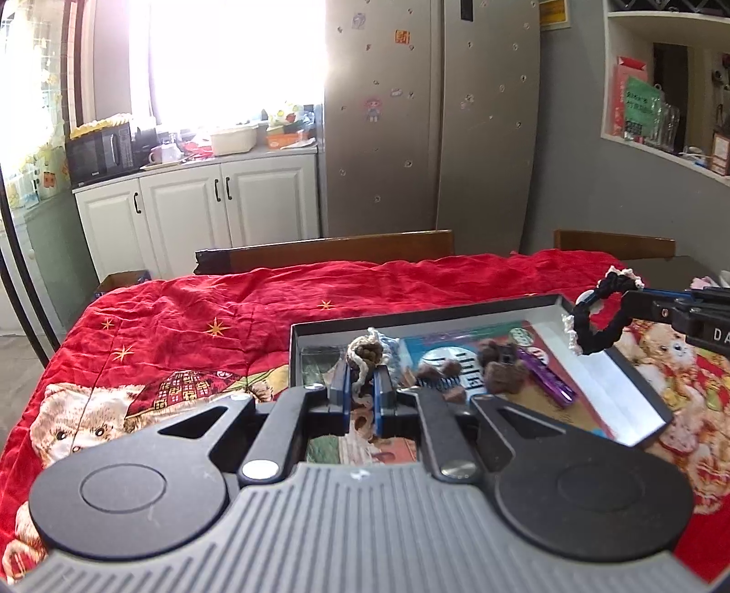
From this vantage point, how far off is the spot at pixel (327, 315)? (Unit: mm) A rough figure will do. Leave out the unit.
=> 385
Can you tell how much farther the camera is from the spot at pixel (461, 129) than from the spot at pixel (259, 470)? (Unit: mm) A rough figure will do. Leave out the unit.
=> 1120
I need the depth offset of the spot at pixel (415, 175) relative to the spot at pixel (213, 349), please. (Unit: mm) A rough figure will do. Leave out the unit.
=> 914
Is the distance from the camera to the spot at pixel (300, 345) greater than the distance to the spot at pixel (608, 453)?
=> yep
